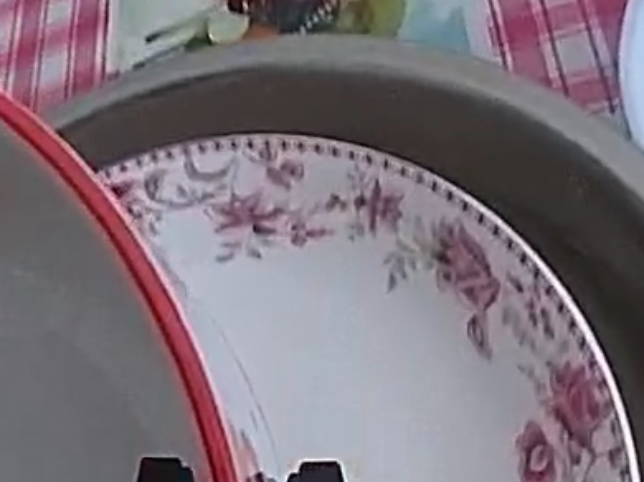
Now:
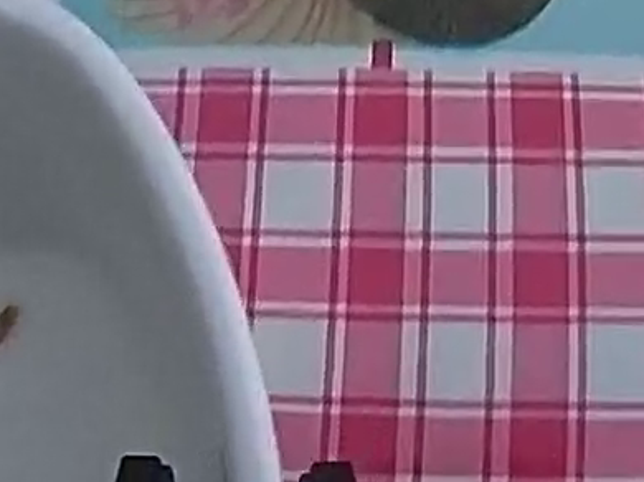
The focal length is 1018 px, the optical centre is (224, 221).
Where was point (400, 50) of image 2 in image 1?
out of view
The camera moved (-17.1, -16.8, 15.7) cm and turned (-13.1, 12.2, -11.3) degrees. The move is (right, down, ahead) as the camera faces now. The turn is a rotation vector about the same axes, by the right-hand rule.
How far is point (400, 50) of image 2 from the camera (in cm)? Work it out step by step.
In image 1: out of view, so can't triangulate
Depth by eye ≈ 16.9 cm
